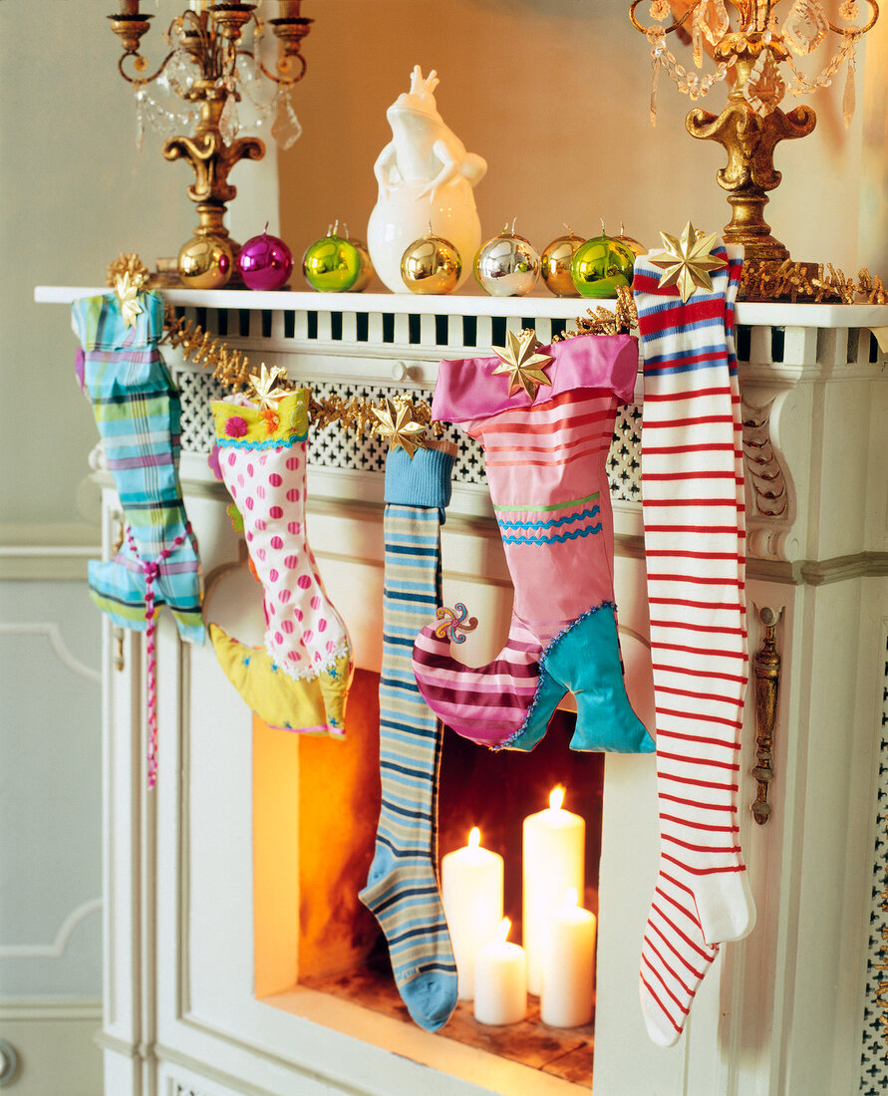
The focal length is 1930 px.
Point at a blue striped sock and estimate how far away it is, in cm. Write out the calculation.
Position in the image: (413, 745)
Opposite edges: (404, 451), (421, 1026)
Apparent span = √((421 - 404)² + (1026 - 451)²) = 575 px
Physical span ≈ 63.8 cm
Depth = focal length × physical span / apparent span = 1930 × 63.8 / 575 = 214.1 cm
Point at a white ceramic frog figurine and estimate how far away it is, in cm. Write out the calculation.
Position in the image: (423, 183)
Opposite edges: (405, 291), (434, 69)
Apparent span = √((434 - 405)² + (291 - 69)²) = 224 px
Physical span ≈ 24.2 cm
Depth = focal length × physical span / apparent span = 1930 × 24.2 / 224 = 208.5 cm
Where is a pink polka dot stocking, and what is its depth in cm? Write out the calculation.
Position in the image: (282, 543)
Opposite edges: (252, 408), (325, 726)
Apparent span = √((325 - 252)² + (726 - 408)²) = 326 px
Physical span ≈ 36.6 cm
Depth = focal length × physical span / apparent span = 1930 × 36.6 / 326 = 216.7 cm
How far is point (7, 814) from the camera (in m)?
2.917
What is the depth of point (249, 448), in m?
2.146
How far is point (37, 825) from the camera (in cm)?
292.4
